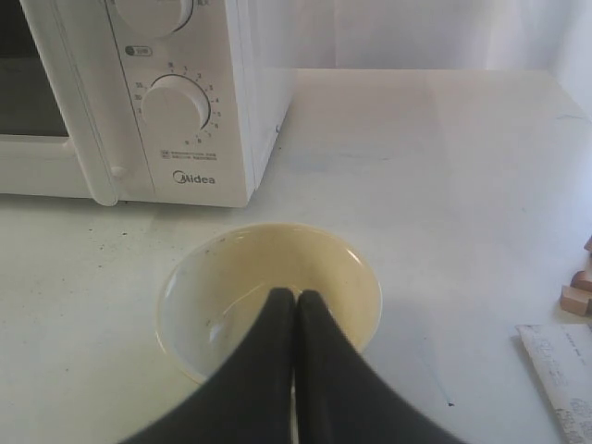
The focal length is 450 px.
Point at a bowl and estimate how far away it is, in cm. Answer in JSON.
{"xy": [222, 301], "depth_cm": 31.5}
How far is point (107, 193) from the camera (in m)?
0.382
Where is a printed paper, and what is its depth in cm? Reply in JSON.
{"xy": [559, 365], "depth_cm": 27.1}
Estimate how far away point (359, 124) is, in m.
0.554
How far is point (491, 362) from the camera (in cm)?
27.8
